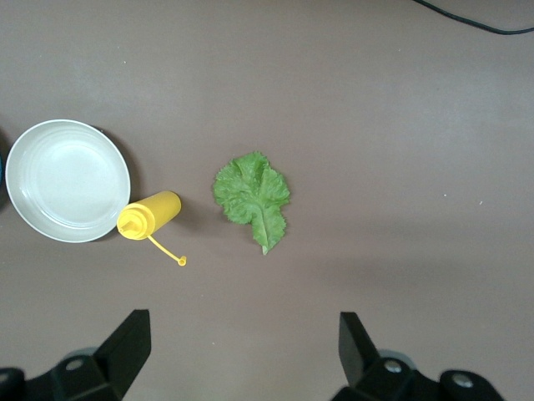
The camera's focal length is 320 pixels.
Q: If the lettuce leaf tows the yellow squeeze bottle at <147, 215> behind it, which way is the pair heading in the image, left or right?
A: right
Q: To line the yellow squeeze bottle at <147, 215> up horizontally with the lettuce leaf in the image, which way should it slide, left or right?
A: right
